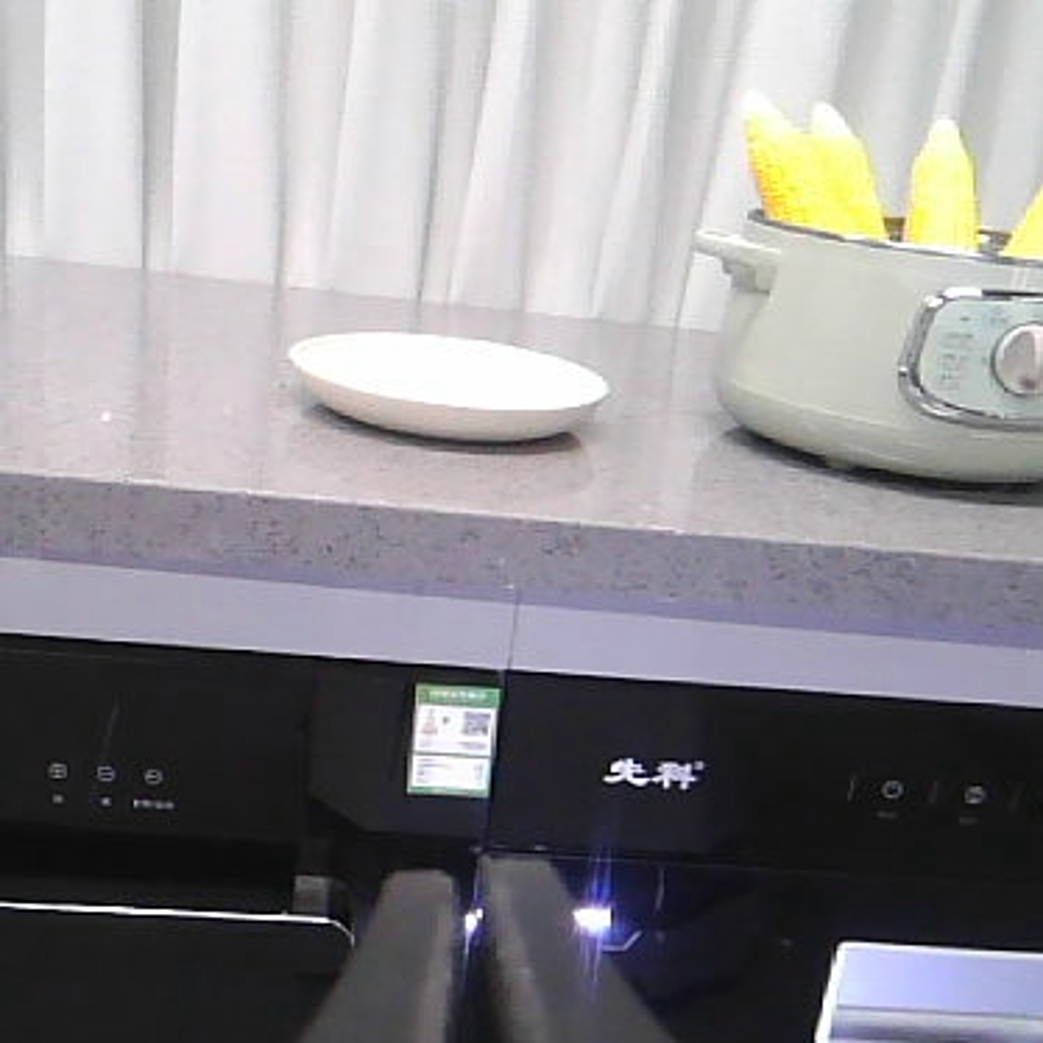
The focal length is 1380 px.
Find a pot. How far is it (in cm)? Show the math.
Location: (885, 355)
Edges: (912, 476), (934, 248)
Span in pixels = sqrt((934 - 912)^2 + (476 - 248)^2) = 229 px
Actual span: about 12.4 cm
Depth = focal length * actual span / span in pixels = 1380 * 12.4 / 229 = 74.7 cm
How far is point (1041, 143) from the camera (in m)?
1.278
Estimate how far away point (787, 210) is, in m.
0.846
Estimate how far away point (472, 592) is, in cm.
68.4
